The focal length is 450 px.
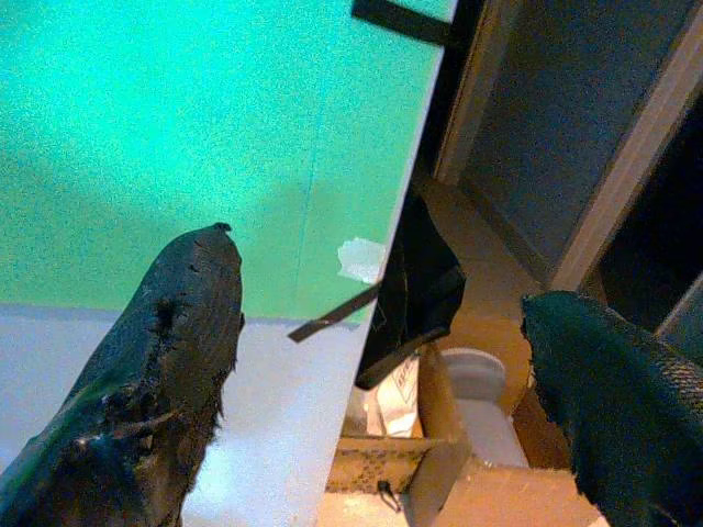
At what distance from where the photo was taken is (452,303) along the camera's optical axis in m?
0.58

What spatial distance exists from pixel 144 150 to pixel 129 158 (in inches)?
0.52

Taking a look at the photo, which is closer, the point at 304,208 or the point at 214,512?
the point at 304,208

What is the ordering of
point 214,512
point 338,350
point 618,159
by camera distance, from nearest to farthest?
point 338,350
point 214,512
point 618,159

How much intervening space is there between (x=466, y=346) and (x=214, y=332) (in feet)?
3.02

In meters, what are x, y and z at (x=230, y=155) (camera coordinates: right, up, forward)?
(-0.092, 0.079, 0.335)

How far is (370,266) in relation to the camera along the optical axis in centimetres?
40.5

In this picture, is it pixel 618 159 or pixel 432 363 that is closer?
pixel 432 363

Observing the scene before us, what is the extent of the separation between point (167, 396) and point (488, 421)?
92.5 cm

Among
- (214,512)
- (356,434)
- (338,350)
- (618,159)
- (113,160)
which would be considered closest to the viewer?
(113,160)

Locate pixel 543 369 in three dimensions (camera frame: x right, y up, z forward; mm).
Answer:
(40, -23, 91)

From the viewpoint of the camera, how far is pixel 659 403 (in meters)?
0.06

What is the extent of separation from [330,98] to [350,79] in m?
0.02

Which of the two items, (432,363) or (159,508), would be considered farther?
(432,363)

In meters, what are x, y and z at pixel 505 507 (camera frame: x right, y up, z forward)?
(0.267, -0.426, 0.747)

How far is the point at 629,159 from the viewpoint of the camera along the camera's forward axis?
46.98 inches

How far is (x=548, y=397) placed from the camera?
90 millimetres

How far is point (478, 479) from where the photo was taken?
2.299 feet

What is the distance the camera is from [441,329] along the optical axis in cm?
55.3

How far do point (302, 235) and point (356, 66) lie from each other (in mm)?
142

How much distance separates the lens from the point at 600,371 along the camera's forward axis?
0.242ft

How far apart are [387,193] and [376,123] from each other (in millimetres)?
60

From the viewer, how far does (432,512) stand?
2.536 ft
